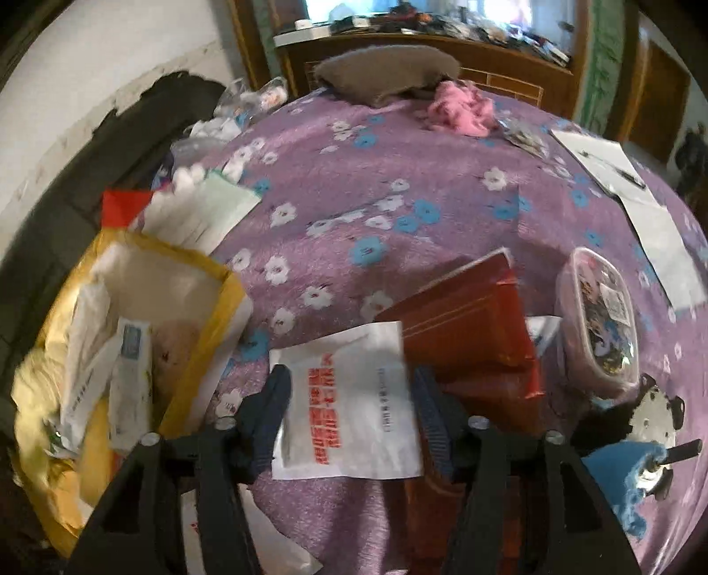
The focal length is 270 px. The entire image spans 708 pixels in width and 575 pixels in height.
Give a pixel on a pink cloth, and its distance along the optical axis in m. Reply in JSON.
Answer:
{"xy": [461, 110], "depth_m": 0.273}

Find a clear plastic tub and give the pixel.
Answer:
[598,318]

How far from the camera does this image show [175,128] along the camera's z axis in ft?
2.704

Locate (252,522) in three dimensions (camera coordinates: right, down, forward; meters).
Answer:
(-0.056, 0.128, 0.101)

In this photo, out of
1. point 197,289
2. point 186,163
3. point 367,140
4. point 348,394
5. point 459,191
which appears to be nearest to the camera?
point 348,394

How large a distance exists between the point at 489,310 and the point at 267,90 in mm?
1123

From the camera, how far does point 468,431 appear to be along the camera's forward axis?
2.75 inches

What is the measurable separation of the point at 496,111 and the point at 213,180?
401mm

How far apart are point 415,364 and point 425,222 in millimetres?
120

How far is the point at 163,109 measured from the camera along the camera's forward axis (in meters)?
0.758

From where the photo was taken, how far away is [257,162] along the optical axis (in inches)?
11.19

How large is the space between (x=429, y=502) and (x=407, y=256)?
14.6 cm

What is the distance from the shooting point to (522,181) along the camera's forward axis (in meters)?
0.219

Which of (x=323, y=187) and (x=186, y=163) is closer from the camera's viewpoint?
(x=323, y=187)

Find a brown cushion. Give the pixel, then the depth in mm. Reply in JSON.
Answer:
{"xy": [390, 70], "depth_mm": 320}

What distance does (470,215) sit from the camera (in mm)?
201

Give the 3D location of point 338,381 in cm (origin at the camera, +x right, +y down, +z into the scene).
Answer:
(-0.8, 4.5, 12.6)

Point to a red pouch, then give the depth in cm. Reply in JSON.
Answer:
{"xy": [470, 327], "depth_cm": 11.3}

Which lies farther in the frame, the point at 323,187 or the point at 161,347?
the point at 323,187

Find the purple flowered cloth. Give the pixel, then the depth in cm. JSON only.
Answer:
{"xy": [399, 176], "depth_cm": 23.9}

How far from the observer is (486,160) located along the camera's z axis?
0.239 meters

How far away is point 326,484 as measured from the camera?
114 mm
